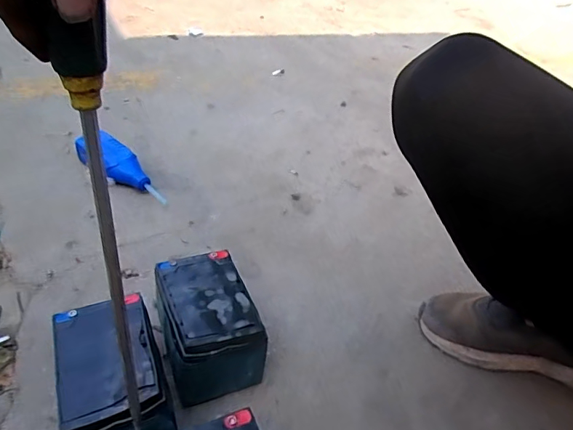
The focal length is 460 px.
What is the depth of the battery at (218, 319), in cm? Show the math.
Edges: (190, 256), (229, 393)
True size ≈ 17.9 cm
Apparent size = √((229 − 190)² + (393 − 256)²) = 142 px
Distance from the camera = focal length × true size ÷ apparent size = 460 × 17.9 ÷ 142 = 58.0 cm
